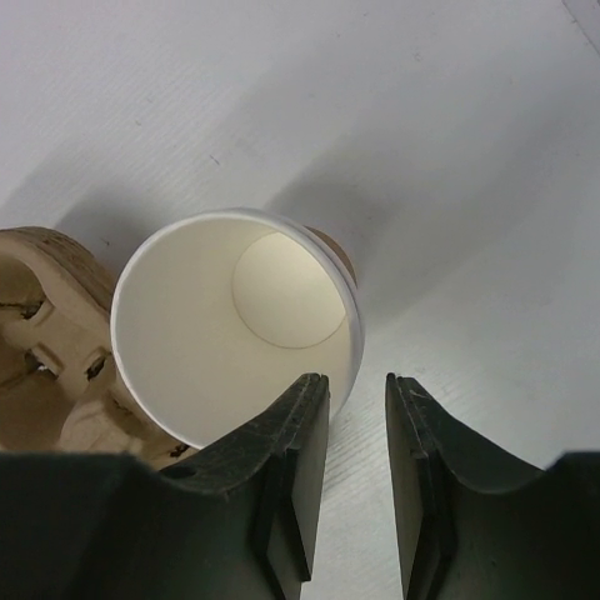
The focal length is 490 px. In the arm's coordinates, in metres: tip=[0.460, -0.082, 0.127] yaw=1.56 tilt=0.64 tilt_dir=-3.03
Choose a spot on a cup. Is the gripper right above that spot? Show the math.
Cup: pixel (234, 300)
Where the gripper would land: (372, 281)
Error right in the image ≈ -0.068 m
Error up in the image ≈ -0.007 m
Image right, in the arm's axes = (cos(yaw), sin(yaw)) = (cos(1.56), sin(1.56)) = (0.011, 1.000)
Image up, in the arm's axes = (-sin(yaw), cos(yaw)) = (-1.000, 0.011)
Move = error right * image right + error up * image up = -0.068 * (0.011, 1.000) + (-0.007) * (-1.000, 0.011) = (0.006, -0.068) m
Goal = tip + move = (0.460, -0.082) + (0.006, -0.068) = (0.466, -0.150) m
Distance to move = sqrt(0.006^2 + (-0.068)^2) = 0.068 m
Lined up (within 0.02 m)? 0.068 >= 0.02, so no
